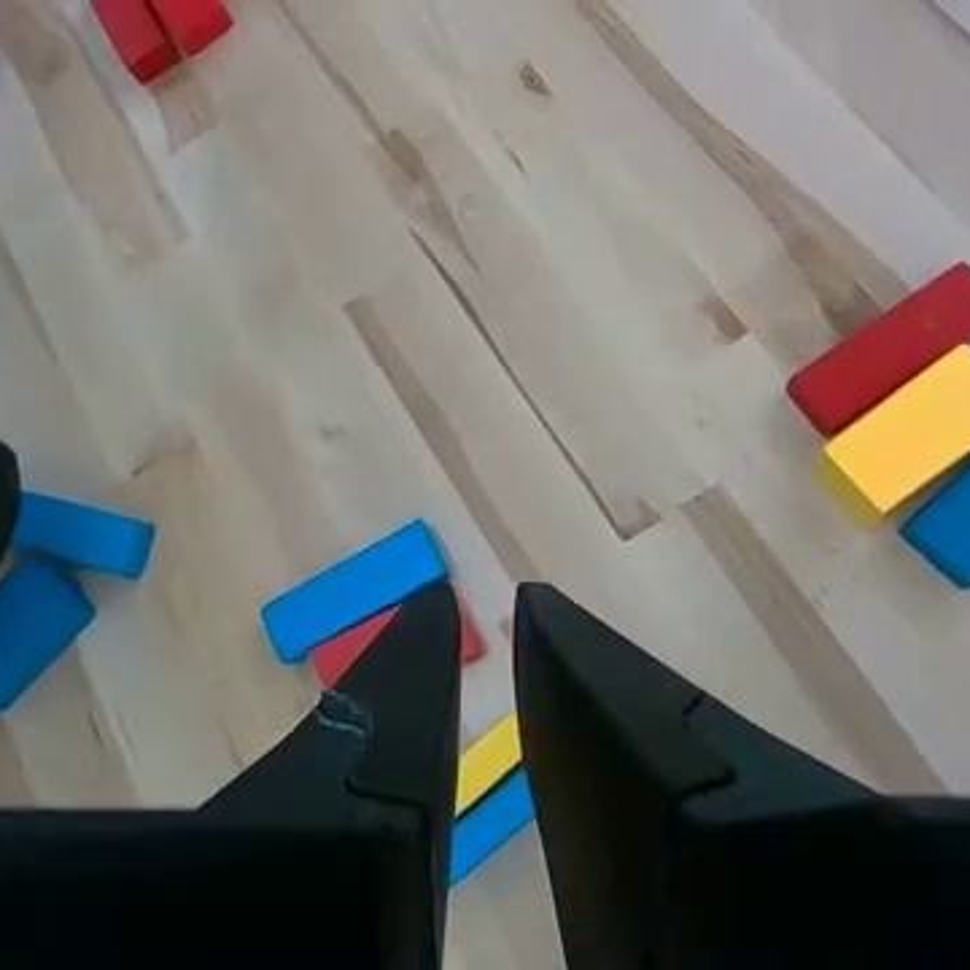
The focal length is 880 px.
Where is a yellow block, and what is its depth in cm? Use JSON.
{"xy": [957, 402], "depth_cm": 29.1}
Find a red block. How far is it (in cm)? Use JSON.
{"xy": [952, 308], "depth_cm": 31.4}
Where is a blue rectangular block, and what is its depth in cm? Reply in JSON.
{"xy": [505, 812], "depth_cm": 30.0}
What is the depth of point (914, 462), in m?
0.290
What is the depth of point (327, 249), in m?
0.402
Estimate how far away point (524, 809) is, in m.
0.299
